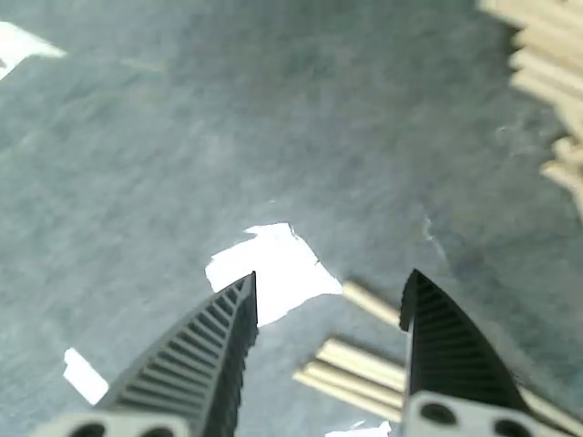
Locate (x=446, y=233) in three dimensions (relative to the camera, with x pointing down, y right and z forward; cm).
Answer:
(0.6, 6.9, 18.2)

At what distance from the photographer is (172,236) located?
184 mm

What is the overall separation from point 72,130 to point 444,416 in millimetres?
165

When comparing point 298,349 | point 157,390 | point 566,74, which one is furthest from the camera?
point 298,349

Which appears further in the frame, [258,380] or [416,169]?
[258,380]

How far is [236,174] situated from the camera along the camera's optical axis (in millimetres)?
173

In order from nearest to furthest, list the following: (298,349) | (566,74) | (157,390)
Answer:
(157,390)
(566,74)
(298,349)

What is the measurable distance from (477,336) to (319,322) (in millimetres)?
110

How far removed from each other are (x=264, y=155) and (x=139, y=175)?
2.11 inches

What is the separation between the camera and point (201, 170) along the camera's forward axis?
0.173 meters

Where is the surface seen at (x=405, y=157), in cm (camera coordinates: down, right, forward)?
(-2.6, 4.8, 17.0)

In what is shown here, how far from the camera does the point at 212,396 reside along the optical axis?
8.1 centimetres

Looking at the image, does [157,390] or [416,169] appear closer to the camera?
[157,390]

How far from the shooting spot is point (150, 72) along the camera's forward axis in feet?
0.521

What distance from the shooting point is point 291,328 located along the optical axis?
201mm

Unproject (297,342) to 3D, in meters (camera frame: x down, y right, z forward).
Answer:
(0.061, 0.003, 0.204)

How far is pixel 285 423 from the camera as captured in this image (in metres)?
0.224

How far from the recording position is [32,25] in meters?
0.153

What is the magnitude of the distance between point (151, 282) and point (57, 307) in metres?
0.048

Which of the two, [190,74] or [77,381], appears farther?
[77,381]

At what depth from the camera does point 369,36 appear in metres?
0.154

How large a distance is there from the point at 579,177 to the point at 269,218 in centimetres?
12.7

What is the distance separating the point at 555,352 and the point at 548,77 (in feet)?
0.443
